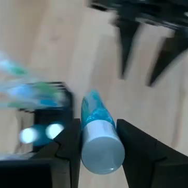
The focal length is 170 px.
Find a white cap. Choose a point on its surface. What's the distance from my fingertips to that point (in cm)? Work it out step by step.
Where the fingertips would meet: pixel (99, 125), depth ≈ 11.0 cm
White cap: pixel (103, 151), depth ≈ 8.1 cm
Ahead = object depth - fingertip depth = 8.1 - 11.0 = -2.9 cm
Right of the fingertips ≈ -0.1 cm
Down from the fingertips ≈ 0.8 cm
Total distance = √(ahead² + right² + down²) = √((-2.9)² + (-0.1)² + 0.8²) = 3.0 cm
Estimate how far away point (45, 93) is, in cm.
25.7
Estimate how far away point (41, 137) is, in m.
0.26
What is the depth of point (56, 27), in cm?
38.8
